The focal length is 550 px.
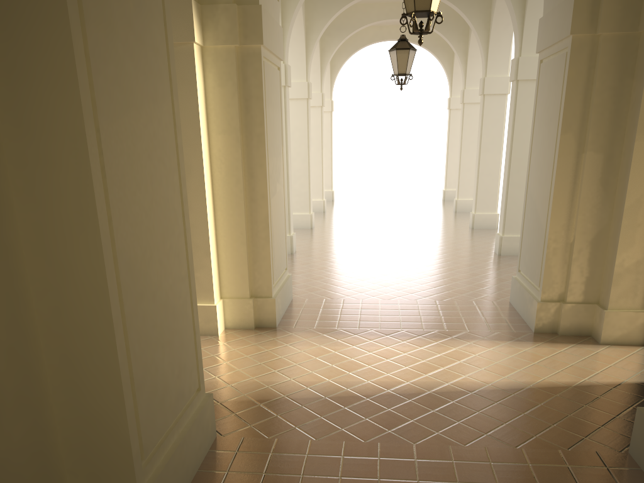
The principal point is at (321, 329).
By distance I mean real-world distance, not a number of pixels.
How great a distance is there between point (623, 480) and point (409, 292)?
558cm

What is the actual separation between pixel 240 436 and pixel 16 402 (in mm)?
2236

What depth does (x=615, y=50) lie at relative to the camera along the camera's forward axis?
6.19 metres

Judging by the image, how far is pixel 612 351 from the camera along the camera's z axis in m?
6.69

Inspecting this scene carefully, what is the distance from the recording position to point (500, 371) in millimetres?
6167

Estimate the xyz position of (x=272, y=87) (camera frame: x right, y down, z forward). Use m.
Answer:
(-0.67, -3.22, 7.34)

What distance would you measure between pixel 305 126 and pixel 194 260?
9.61 m

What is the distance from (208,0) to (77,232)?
4.85 m

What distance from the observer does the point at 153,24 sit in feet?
11.5

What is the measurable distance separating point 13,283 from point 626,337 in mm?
6741

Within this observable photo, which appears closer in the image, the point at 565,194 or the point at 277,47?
the point at 565,194

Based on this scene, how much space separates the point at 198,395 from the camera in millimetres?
4546

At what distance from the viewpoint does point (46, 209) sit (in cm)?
288

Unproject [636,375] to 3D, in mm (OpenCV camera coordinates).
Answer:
(3439, 507, 6017)

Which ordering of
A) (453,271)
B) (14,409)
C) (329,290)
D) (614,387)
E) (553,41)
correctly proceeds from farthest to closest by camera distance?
(453,271) → (329,290) → (553,41) → (614,387) → (14,409)

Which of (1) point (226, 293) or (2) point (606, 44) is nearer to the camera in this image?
(2) point (606, 44)

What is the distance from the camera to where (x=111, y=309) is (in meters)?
3.03

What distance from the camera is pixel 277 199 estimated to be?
25.9ft

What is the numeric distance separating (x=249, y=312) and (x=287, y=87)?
640 cm

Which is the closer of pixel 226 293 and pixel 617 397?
pixel 617 397

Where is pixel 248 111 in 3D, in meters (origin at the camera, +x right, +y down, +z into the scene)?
(-0.92, -2.73, 6.88)

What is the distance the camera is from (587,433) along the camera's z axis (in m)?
4.87

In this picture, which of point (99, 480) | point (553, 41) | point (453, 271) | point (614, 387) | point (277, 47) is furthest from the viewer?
point (453, 271)
